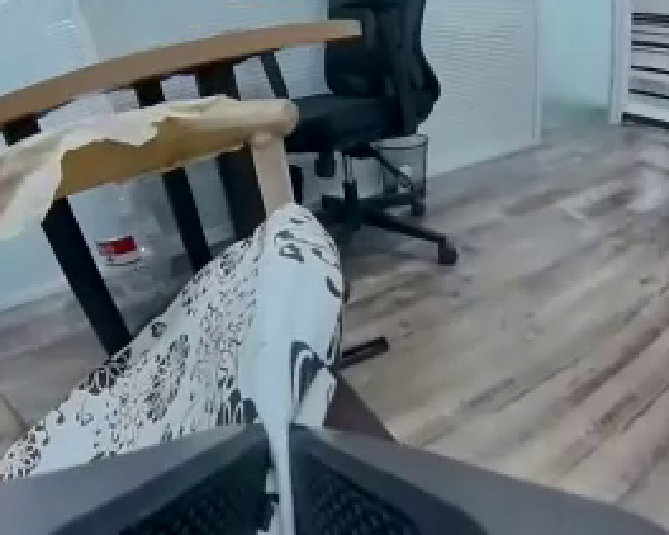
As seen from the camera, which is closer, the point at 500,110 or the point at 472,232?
the point at 472,232

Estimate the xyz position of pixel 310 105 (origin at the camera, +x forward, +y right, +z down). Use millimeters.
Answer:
(1100, -66, -495)

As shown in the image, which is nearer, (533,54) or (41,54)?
(41,54)

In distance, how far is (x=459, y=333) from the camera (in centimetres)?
94.7

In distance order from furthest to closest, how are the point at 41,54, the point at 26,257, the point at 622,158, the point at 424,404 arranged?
the point at 622,158 → the point at 26,257 → the point at 41,54 → the point at 424,404

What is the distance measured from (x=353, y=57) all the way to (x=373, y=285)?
0.785 metres

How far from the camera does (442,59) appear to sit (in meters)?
1.610

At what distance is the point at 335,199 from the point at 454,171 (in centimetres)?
73.4

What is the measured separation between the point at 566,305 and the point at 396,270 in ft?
1.653

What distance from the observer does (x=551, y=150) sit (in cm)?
198.2

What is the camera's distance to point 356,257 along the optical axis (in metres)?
1.305

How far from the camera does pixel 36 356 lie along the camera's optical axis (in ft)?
3.354

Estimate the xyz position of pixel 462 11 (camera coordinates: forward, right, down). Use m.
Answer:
(1.540, 0.625, -1.171)

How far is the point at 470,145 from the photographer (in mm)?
1892

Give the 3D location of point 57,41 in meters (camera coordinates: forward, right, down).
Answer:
(0.968, -0.933, -0.774)

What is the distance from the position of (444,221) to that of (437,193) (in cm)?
27.5

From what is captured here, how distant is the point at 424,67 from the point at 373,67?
0.250m

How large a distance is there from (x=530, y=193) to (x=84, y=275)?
1653mm

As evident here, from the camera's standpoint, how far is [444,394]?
0.804 m

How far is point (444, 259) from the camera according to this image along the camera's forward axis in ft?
3.972

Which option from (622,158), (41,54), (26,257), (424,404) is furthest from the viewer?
(622,158)

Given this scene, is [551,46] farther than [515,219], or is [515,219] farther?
[551,46]

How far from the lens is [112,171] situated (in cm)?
28.3
